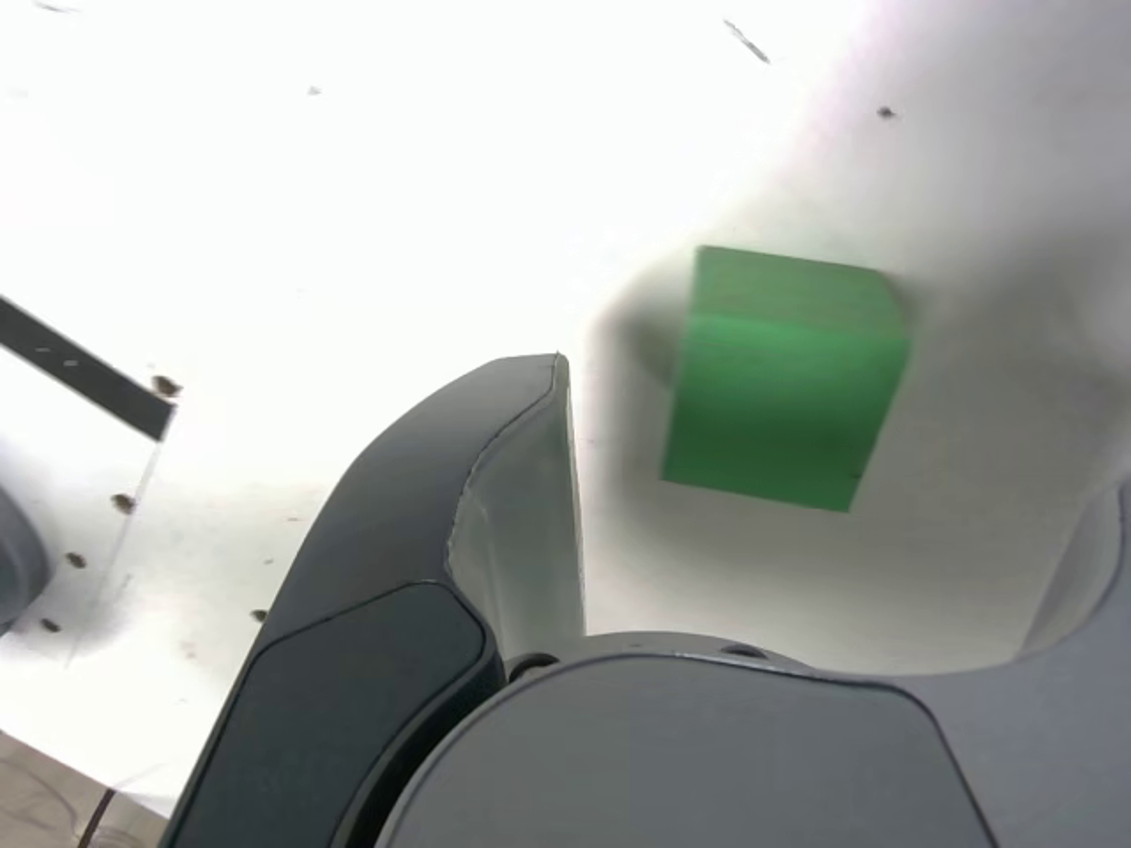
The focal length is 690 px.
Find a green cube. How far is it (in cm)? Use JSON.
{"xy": [796, 343], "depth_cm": 12.8}
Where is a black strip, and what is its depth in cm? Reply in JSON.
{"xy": [25, 336], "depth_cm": 21.8}
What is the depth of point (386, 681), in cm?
6.5
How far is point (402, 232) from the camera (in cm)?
17.2
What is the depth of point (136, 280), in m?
0.197
